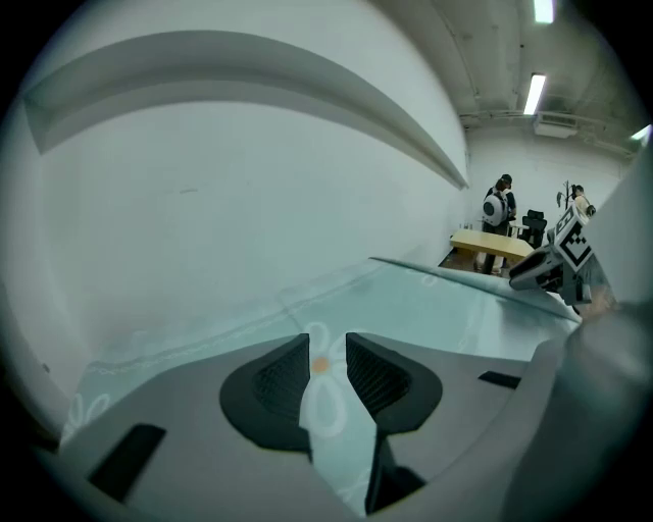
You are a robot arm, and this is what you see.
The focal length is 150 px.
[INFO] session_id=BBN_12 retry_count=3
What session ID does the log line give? The log line gives the session ID as BBN_12.
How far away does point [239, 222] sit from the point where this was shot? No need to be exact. approx. 43 centimetres
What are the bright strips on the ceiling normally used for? Lighting the room.
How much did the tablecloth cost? Can't tell from the photo.
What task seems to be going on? A gripper seems to be held open just above a pale blue-green tablecloth, perhaps about to handle it.
